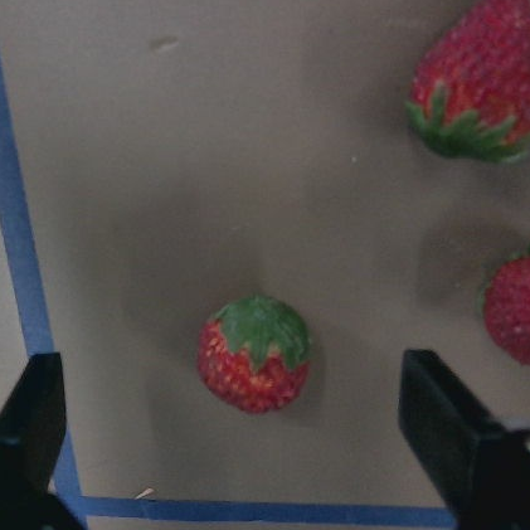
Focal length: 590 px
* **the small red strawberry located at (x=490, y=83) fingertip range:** 4 in
